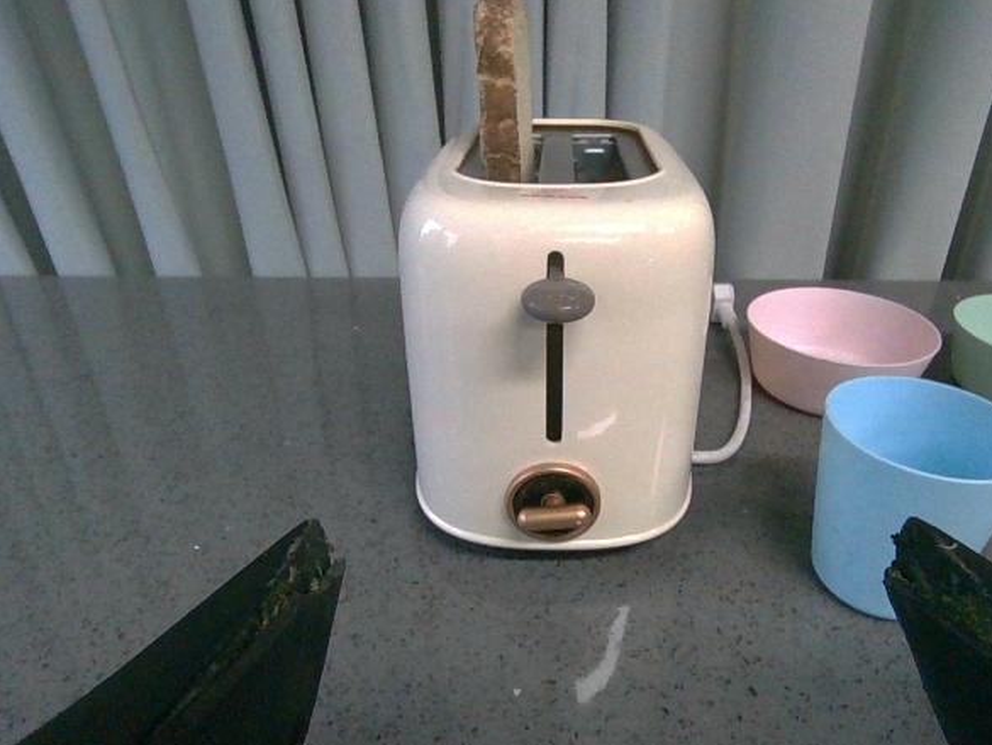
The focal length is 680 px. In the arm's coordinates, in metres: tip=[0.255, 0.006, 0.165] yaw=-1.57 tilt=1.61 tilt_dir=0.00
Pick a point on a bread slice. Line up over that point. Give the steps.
Bread slice: at (501, 28)
Where the gripper would land: below the picture
Gap right in the picture ≈ -0.026 m
Gap up in the picture ≈ 0.239 m
Picture right, in the arm's axes = (cos(yaw), sin(yaw)) = (cos(-1.57), sin(-1.57)) = (0.001, -1.000)
Picture up, in the arm's axes = (-sin(yaw), cos(yaw)) = (1.000, 0.001)
Move = gap right × picture right + gap up × picture up = -0.026 × (0.001, -1.000) + 0.239 × (1.000, 0.001) = (0.239, 0.026) m
Goal = tip + move = (0.255, 0.006) + (0.239, 0.026) = (0.494, 0.032) m
Distance to move = √(0.239² + 0.026²) = 0.240 m
Lined up before moving (within 0.02 m)? 0.240 ≥ 0.02, so no
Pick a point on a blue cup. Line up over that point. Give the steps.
Blue cup: at (923, 448)
Where the gripper would land: below the picture
Gap right in the picture ≈ 0.164 m
Gap up in the picture ≈ 0.170 m
Picture right, in the arm's axes = (cos(yaw), sin(yaw)) = (cos(-1.57), sin(-1.57)) = (0.001, -1.000)
Picture up, in the arm's axes = (-sin(yaw), cos(yaw)) = (1.000, 0.001)
Move = gap right × picture right + gap up × picture up = 0.164 × (0.001, -1.000) + 0.170 × (1.000, 0.001) = (0.170, -0.164) m
Goal = tip + move = (0.255, 0.006) + (0.170, -0.164) = (0.425, -0.158) m
Distance to move = √(0.170² + (-0.164)²) = 0.236 m
Lined up before moving (within 0.02 m)? 0.236 ≥ 0.02, so no
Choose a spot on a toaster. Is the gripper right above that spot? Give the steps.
Toaster: at (558, 291)
Where the gripper would land: below the picture
Gap right in the picture ≈ -0.003 m
Gap up in the picture ≈ 0.130 m
Picture right, in the arm's axes = (cos(yaw), sin(yaw)) = (cos(-1.57), sin(-1.57)) = (0.001, -1.000)
Picture up, in the arm's axes = (-sin(yaw), cos(yaw)) = (1.000, 0.001)
Move = gap right × picture right + gap up × picture up = -0.003 × (0.001, -1.000) + 0.130 × (1.000, 0.001) = (0.130, 0.003) m
Goal = tip + move = (0.255, 0.006) + (0.130, 0.003) = (0.385, 0.009) m
Distance to move = √(0.130² + 0.003²) = 0.130 m
Lined up (within 0.02 m)? 0.130 ≥ 0.02, so no
